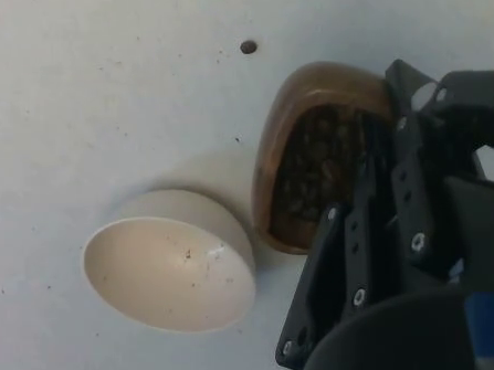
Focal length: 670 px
Does the bowl seen at (172, 263) fit in 17 cm of space side to side? Yes
Give the depth of the bowl seen at (172, 263) relative to the camera. 51.3 cm
